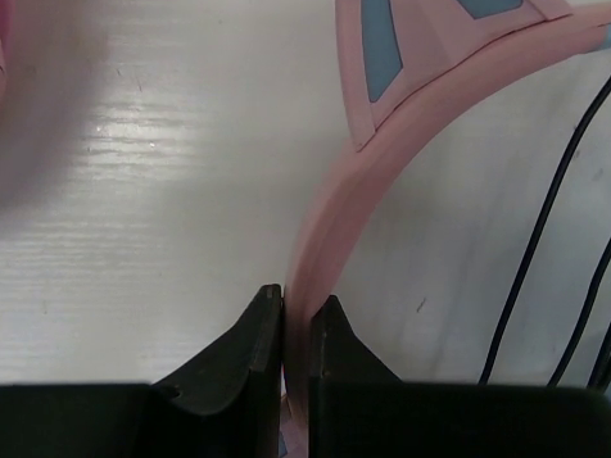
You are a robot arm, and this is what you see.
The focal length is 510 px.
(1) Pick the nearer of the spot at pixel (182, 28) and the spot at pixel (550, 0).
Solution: The spot at pixel (550, 0).
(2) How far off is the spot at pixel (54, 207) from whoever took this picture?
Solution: 0.170 m.
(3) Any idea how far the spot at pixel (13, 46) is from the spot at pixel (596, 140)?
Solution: 0.206 m.
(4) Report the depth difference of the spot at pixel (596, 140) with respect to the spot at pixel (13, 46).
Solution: 0.036 m.
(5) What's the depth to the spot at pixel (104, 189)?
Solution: 0.171 m.
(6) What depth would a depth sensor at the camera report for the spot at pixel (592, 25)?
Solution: 0.100 m.
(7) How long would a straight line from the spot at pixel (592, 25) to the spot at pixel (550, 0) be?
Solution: 0.010 m.
